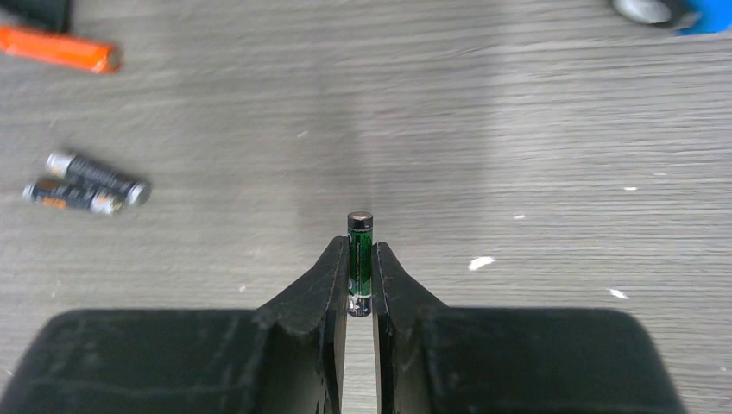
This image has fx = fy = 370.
Operator: The green-black battery near [359, 219] — depth?
A) 272 millimetres B) 73 millimetres C) 141 millimetres
Robot: C) 141 millimetres
Operator: How far do I need to slide sideways to line up with the orange battery near [52, 47]?
A) right 120 millimetres B) left 120 millimetres
Robot: B) left 120 millimetres
Operator: Going 25 millimetres along the direction the fingers point: short of the orange battery near [52, 47] still?
A) Yes B) No
Robot: A) Yes
